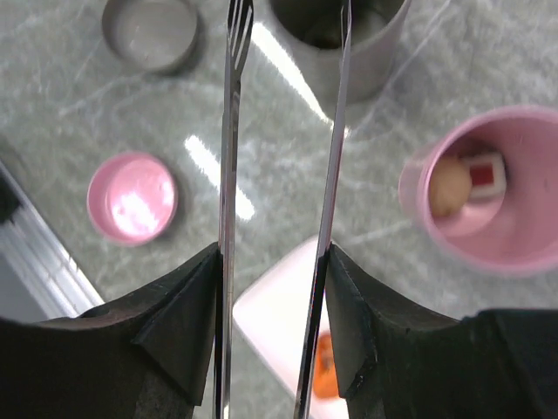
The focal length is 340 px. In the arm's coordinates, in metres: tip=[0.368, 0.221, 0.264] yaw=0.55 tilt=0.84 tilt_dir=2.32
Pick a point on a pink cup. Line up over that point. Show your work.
Pink cup: at (523, 253)
Where the gripper would land: (330, 212)
Gap right in the image ≈ 0.148 m
Gap up in the image ≈ -0.018 m
Image right, in the arm's axes = (cos(yaw), sin(yaw)) = (cos(0.55), sin(0.55)) = (0.853, 0.523)
Image up, in the arm's axes = (-sin(yaw), cos(yaw)) = (-0.523, 0.853)
Move = gap right * image right + gap up * image up = 0.148 * (0.853, 0.523) + (-0.018) * (-0.523, 0.853) = (0.136, 0.062) m
Goal = tip + move = (0.368, 0.221) + (0.136, 0.062) = (0.504, 0.283) m
Length of the move = sqrt(0.136^2 + 0.062^2) = 0.149 m
Lined up before moving (within 0.02 m)? 0.149 >= 0.02, so no
